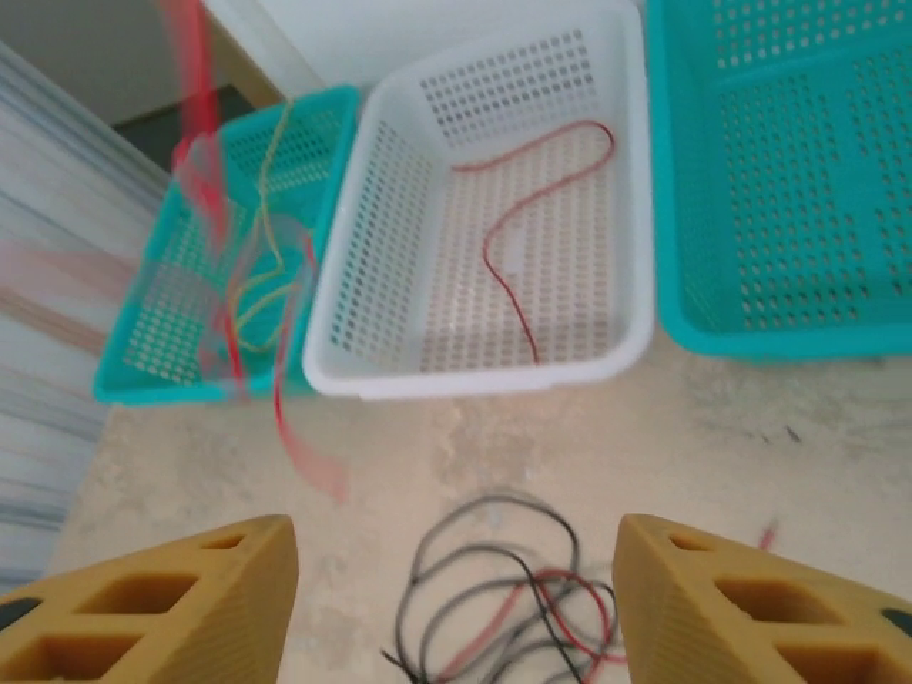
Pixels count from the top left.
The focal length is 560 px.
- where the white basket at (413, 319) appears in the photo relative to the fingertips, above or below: above
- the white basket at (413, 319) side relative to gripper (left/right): left
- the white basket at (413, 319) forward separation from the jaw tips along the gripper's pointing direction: 42 centimeters
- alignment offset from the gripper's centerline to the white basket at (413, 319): left: 4 centimeters; down: 15 centimeters
